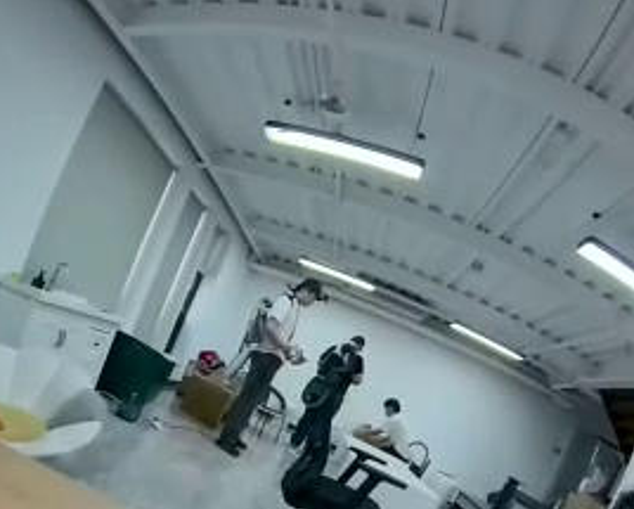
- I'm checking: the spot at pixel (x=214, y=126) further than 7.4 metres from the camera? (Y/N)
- N
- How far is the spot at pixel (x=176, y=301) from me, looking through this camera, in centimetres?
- It's roughly 441.7 centimetres from the lens.
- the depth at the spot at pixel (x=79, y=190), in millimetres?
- I'd say 2431 millimetres.
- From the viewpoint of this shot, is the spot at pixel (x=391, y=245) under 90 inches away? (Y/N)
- N
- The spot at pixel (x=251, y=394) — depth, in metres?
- About 3.113 metres from the camera.
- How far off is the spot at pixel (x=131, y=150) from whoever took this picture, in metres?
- Depth: 2.979 metres.
